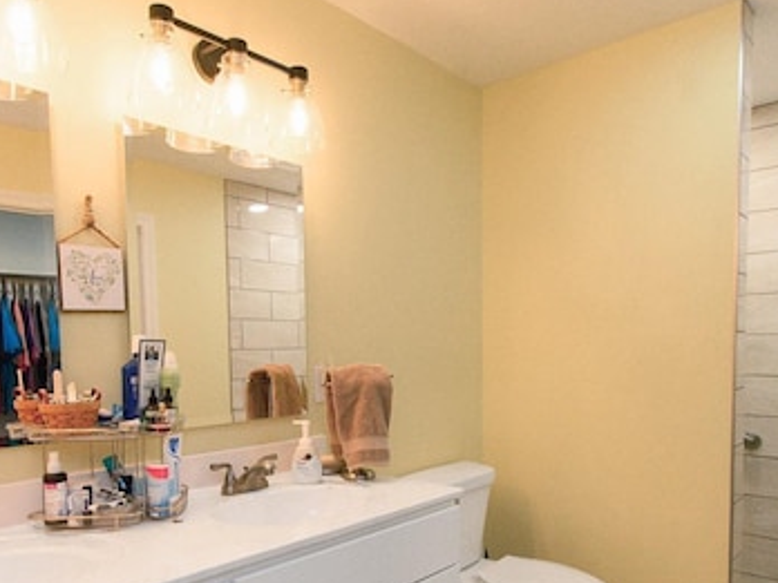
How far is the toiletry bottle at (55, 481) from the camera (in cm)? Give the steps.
Edges: (55, 450), (54, 521)
Real size ≈ 15.6 cm
Apparent size = √((55 − 54)² + (521 − 450)²) = 71 px
Focal length ≈ 610 px
Depth = focal length × real size / apparent size = 610 × 15.6 / 71 = 134.0 cm
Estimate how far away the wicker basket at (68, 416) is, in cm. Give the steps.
Edges: (37, 416), (99, 413)
Real size ≈ 13.7 cm
Apparent size = √((99 − 37)² + (416 − 413)²) = 62 px
Depth = focal length × real size / apparent size = 610 × 13.7 / 62 = 134.8 cm
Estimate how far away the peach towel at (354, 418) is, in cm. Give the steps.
Edges: (357, 363), (363, 470)
Real size ≈ 33.4 cm
Apparent size = √((363 − 357)² + (470 − 363)²) = 107 px
Depth = focal length × real size / apparent size = 610 × 33.4 / 107 = 190.4 cm
